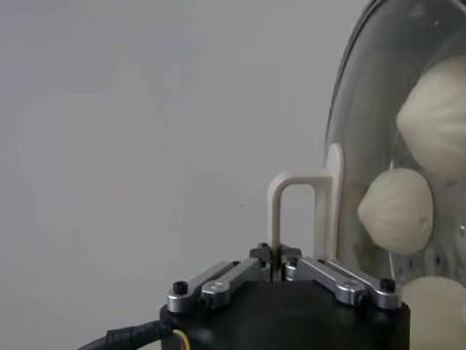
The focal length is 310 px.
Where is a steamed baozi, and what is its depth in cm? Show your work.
Pixel: (395, 208)
Edge pixels: (381, 247), (418, 173)
Span in the image = √((418 - 381)² + (247 - 173)²) = 83 px
True span ≈ 7.3 cm
Distance from the camera = focal length · true span / span in the image = 310 · 7.3 / 83 = 27.3 cm
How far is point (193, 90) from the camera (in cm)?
51.2
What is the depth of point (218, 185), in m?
0.543
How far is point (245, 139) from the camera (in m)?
0.529
